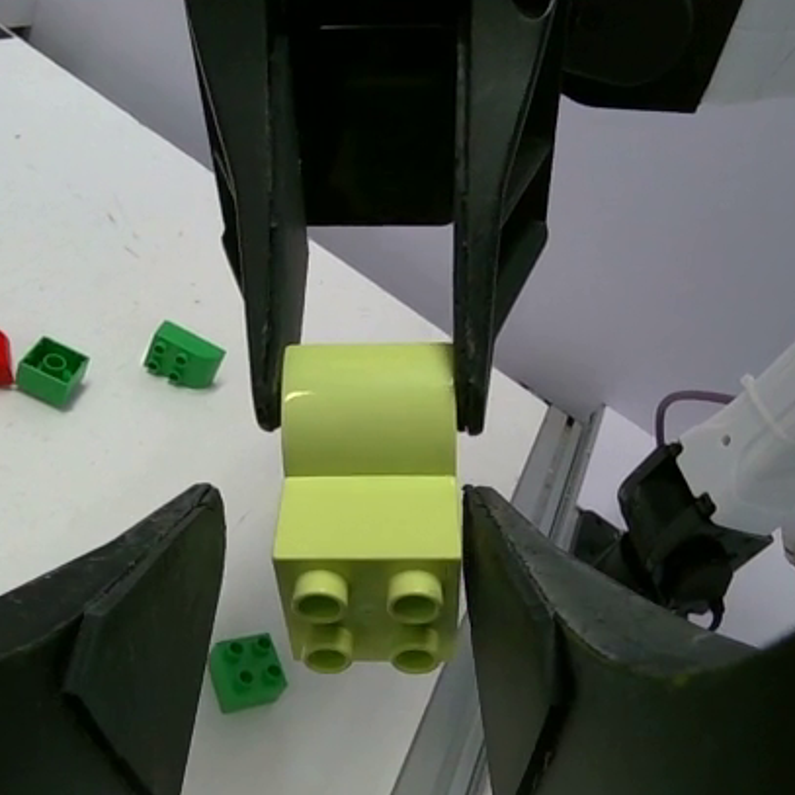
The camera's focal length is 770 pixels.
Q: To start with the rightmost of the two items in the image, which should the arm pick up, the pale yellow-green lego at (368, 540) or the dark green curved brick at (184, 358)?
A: The pale yellow-green lego
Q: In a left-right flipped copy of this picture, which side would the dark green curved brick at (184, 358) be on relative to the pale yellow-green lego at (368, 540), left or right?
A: Right
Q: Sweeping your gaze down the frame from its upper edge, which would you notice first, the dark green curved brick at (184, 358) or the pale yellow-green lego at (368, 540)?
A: The dark green curved brick
